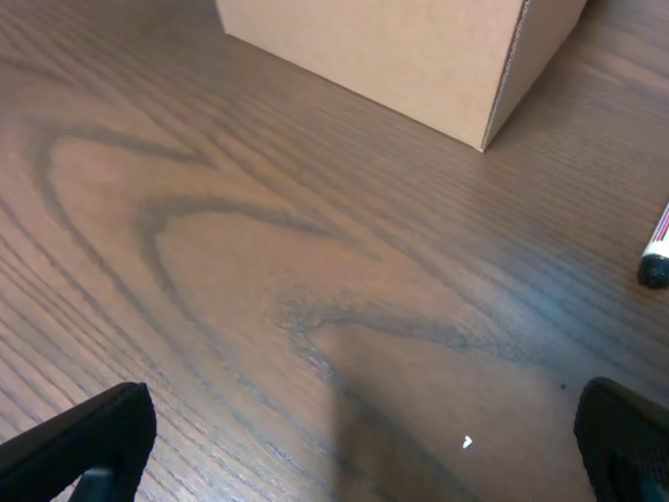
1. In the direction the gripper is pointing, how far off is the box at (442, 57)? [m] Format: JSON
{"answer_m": 0.155}
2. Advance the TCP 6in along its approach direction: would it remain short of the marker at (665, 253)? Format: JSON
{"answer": false}
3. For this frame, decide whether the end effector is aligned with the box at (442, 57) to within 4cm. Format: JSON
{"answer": false}
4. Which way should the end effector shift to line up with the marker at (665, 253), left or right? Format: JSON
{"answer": "right"}
